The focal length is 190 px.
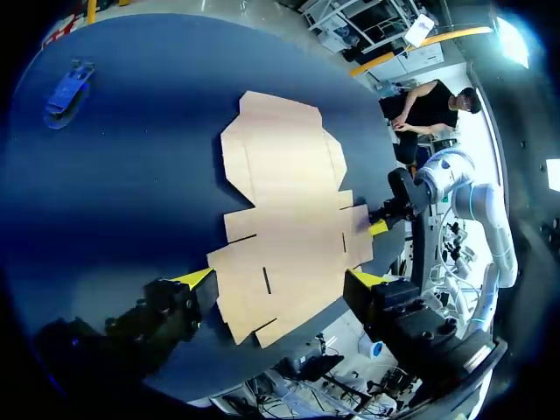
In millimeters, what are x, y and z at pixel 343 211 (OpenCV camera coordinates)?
(128, 12, 369)

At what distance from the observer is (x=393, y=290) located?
0.210 feet

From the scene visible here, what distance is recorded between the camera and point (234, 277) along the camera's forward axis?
22.0cm

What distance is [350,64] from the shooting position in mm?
2372

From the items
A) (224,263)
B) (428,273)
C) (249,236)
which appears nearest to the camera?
(224,263)

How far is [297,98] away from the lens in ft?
1.057

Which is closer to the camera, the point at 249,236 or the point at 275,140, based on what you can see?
the point at 249,236

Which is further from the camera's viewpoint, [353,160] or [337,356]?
[337,356]

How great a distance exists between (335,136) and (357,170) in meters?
0.104

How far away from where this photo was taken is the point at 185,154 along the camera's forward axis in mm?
198

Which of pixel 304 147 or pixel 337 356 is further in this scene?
pixel 337 356

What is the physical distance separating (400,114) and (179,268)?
1.673 metres

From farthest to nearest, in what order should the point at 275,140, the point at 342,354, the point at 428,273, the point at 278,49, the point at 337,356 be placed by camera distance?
the point at 342,354
the point at 428,273
the point at 337,356
the point at 278,49
the point at 275,140

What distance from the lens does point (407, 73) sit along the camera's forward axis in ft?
8.535

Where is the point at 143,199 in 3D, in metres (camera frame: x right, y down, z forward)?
(-0.154, -0.006, 0.164)

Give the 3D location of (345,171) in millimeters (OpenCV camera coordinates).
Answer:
(141, -74, 388)

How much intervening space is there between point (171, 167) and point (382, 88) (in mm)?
3918

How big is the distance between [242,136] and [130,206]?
174mm

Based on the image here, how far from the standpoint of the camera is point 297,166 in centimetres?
30.3

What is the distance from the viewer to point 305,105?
33.3 cm

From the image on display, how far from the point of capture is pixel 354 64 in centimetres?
250.3

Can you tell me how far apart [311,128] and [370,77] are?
4.003 m

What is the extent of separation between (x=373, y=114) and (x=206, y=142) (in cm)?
61.7
